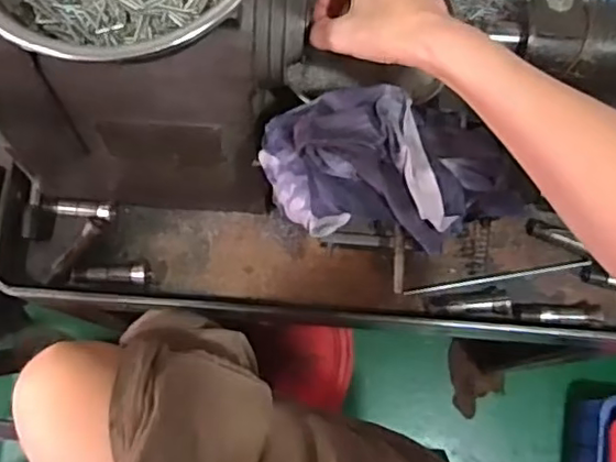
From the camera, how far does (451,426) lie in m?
1.287

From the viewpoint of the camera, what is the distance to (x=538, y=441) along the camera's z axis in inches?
50.70

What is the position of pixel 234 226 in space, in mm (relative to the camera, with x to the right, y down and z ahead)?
(-76, -5, 688)

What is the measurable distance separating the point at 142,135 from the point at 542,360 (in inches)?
40.60

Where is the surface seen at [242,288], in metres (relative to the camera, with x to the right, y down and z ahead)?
(-0.066, 0.058, 0.668)

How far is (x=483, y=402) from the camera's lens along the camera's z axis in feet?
4.264

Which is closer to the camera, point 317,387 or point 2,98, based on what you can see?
point 2,98

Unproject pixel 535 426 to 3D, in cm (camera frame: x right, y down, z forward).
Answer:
(44.5, 38.3, 129.7)

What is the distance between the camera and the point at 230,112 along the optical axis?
494mm

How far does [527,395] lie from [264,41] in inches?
42.42

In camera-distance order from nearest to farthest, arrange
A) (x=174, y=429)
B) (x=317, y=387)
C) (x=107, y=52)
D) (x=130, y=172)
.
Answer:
(x=107, y=52) < (x=174, y=429) < (x=130, y=172) < (x=317, y=387)

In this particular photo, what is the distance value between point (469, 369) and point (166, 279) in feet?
2.684

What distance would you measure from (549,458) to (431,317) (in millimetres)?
801

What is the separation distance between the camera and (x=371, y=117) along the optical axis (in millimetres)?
446

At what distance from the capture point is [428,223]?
44.4 centimetres

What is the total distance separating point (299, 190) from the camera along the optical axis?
1.530 feet

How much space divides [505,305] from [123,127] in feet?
1.284

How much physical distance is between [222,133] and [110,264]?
21.9 cm

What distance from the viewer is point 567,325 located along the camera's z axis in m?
0.630

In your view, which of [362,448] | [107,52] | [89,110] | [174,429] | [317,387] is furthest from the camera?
[317,387]

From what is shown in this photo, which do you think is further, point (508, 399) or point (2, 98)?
point (508, 399)

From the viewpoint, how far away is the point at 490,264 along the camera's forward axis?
2.153 feet

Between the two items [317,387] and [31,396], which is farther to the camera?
[317,387]
